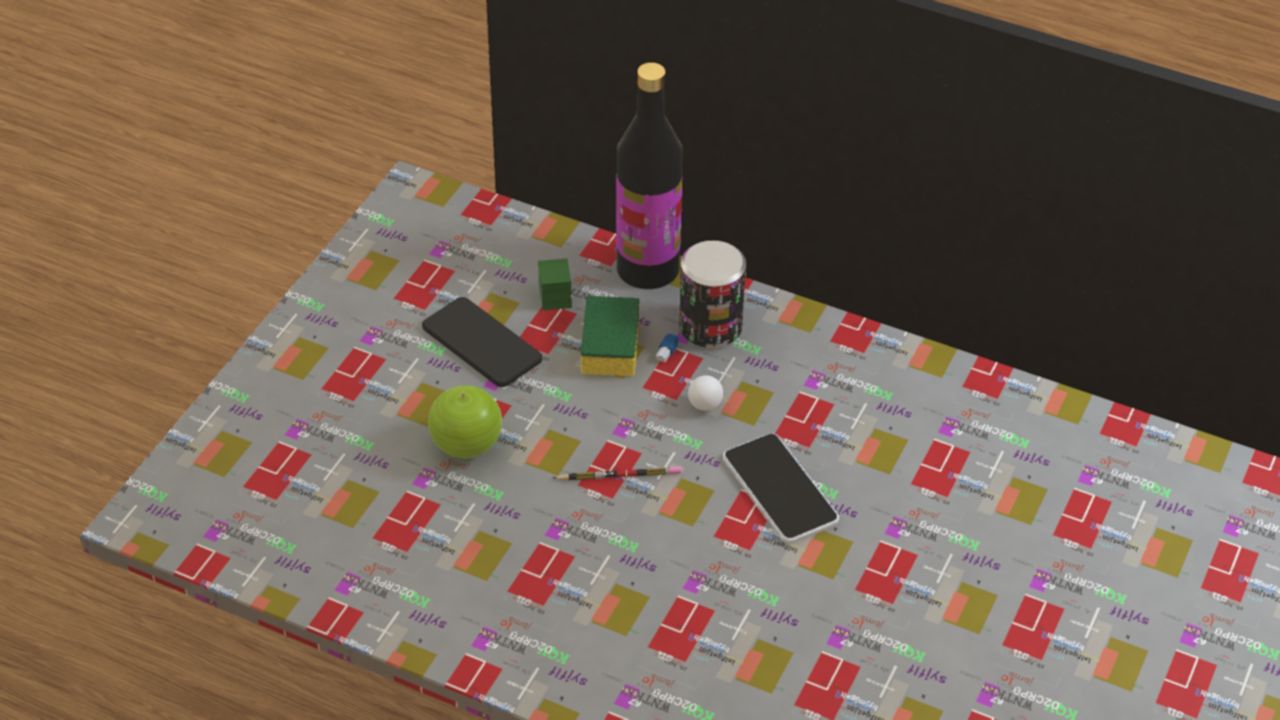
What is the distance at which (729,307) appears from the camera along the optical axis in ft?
8.48

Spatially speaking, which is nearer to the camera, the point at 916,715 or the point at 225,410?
the point at 916,715

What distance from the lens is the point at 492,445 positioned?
249.2cm

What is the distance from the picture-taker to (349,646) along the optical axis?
233.1 cm

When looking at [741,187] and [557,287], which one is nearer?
[557,287]

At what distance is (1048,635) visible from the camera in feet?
7.71

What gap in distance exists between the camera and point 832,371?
2.61 m

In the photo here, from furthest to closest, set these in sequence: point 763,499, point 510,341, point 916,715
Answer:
1. point 510,341
2. point 763,499
3. point 916,715

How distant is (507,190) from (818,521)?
94.3cm

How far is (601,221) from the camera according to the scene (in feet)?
10.35

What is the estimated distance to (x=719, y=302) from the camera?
8.443 feet

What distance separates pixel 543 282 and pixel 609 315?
91 mm

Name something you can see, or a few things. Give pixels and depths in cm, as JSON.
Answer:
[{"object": "bottle", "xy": [649, 190], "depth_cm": 258.6}, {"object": "ball", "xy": [705, 393], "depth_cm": 253.6}]

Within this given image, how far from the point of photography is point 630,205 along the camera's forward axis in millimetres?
2612

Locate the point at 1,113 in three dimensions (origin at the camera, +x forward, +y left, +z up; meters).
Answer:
(4.101, 1.158, 0.447)

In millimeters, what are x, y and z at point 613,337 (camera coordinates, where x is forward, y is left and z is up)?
(2593, 30, 26)

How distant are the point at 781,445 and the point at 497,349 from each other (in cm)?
35.4

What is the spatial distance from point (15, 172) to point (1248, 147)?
7.492ft
